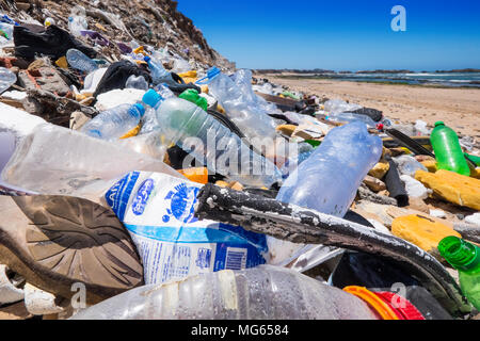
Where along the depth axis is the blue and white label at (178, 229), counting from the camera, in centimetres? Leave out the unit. 29.6
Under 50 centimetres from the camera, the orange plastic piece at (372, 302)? yes
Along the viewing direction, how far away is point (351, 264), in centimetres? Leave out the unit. 29.1
